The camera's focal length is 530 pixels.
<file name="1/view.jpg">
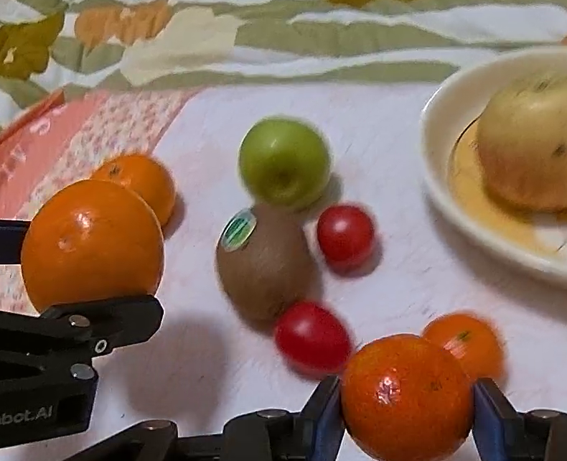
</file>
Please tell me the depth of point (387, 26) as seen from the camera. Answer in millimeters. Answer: 801
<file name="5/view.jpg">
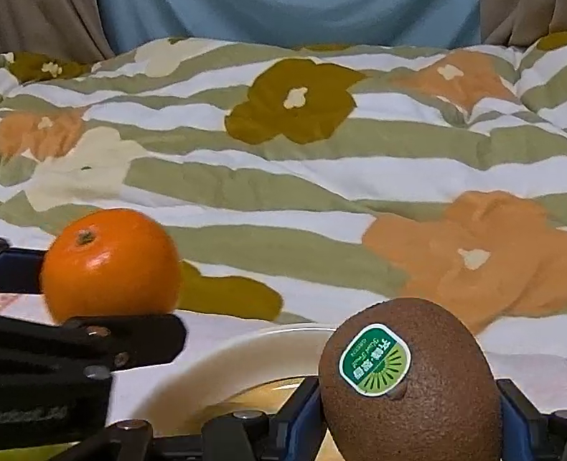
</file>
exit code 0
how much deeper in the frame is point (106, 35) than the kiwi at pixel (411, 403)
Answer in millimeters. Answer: 1500
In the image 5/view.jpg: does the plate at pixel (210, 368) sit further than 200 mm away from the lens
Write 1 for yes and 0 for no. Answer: 1
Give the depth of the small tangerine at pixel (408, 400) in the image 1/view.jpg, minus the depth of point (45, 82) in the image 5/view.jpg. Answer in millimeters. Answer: -1211
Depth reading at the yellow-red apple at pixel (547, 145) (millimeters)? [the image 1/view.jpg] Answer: 223
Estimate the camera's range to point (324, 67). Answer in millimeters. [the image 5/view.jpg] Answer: 978
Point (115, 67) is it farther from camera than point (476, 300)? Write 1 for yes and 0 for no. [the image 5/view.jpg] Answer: 1
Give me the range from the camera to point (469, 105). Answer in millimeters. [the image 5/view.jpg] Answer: 925
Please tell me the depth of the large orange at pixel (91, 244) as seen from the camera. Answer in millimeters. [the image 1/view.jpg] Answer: 187
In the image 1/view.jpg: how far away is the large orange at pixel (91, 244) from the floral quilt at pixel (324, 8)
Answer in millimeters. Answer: 831
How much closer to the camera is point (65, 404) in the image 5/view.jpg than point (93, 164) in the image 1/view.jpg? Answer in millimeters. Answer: 297
